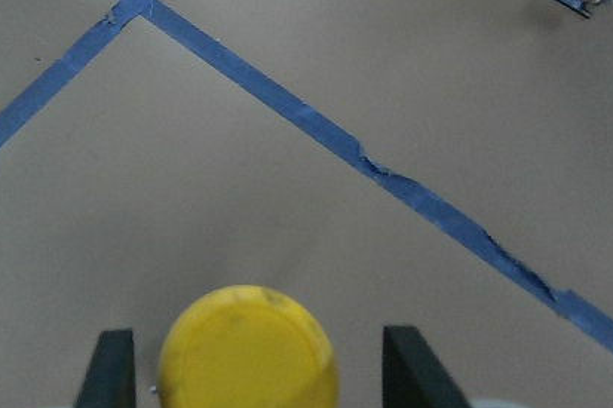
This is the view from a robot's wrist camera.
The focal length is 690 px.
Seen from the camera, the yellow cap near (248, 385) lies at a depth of 14 centimeters.
